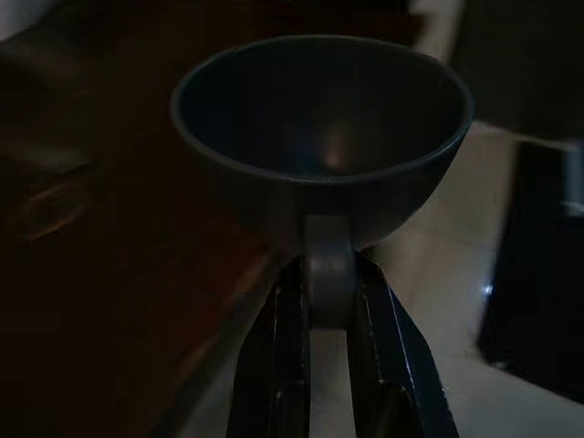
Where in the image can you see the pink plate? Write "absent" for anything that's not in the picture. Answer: absent
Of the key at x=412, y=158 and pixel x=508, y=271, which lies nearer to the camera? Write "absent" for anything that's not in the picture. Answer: absent
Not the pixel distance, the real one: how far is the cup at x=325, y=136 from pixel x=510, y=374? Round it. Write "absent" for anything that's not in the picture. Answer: 86 cm.
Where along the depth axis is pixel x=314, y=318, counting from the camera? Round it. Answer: 8 cm.
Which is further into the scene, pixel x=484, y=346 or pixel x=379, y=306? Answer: Pixel x=484, y=346.
